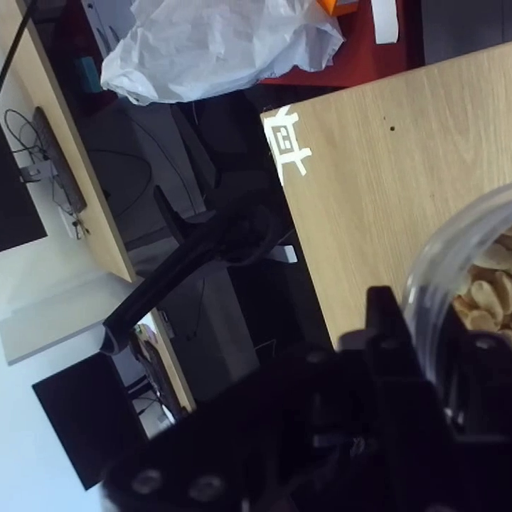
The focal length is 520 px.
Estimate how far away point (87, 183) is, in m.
2.259
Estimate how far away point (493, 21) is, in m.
0.942
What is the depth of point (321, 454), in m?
0.122
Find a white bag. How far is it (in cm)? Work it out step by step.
Position in the image: (204, 47)
Edges: (112, 52), (334, 52)
Apparent size = 334 - 112 = 222 px
Actual size ≈ 36.5 cm
Depth = focal length × actual size / apparent size = 520 × 36.5 / 222 = 85.5 cm
